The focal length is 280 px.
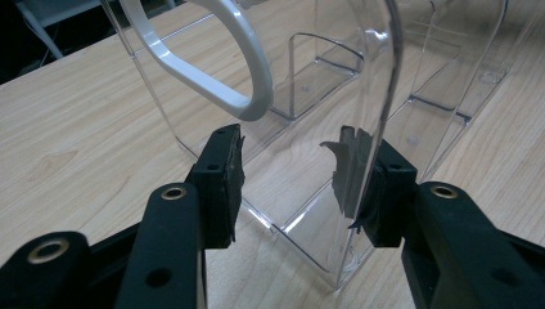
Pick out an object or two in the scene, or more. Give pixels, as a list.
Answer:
- clear end wall (359, 77)

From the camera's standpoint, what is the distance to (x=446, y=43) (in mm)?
275

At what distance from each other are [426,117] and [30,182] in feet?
1.01

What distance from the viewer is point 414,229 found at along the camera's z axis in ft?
0.25

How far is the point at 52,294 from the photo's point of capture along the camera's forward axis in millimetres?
48

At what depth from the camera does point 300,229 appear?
16.5 cm

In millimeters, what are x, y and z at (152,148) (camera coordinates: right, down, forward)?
(-96, -5, 222)

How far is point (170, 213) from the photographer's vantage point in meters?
0.07

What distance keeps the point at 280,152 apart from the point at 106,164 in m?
0.14

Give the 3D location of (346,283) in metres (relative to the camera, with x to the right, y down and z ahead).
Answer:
(0.038, 0.067, 0.144)

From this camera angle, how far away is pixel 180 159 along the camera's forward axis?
0.694ft

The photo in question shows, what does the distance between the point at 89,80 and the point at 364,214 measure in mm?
326

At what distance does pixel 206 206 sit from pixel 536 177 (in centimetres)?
20.3

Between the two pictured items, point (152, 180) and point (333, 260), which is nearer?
point (333, 260)

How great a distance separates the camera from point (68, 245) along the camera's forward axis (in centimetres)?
5.9

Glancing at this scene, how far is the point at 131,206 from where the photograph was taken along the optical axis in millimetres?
188

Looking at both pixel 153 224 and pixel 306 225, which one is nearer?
pixel 153 224

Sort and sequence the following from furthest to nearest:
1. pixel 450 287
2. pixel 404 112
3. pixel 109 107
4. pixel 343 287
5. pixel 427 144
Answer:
pixel 109 107 → pixel 404 112 → pixel 427 144 → pixel 343 287 → pixel 450 287
